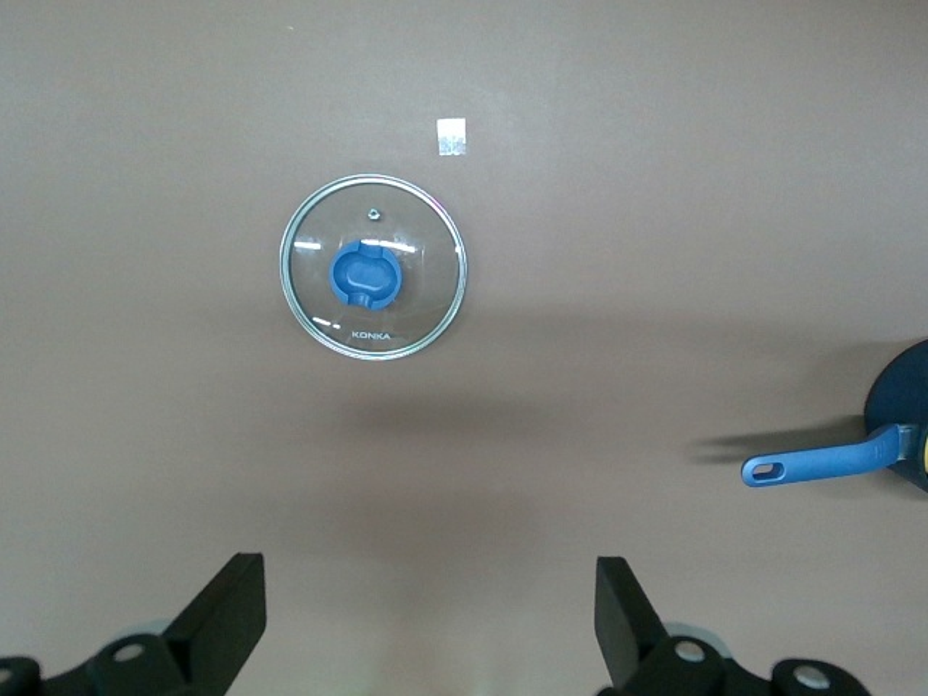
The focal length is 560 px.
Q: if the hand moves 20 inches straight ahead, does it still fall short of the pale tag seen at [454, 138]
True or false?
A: False
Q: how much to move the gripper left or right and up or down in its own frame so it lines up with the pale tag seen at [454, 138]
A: 0.1 inches left / 8.8 inches up
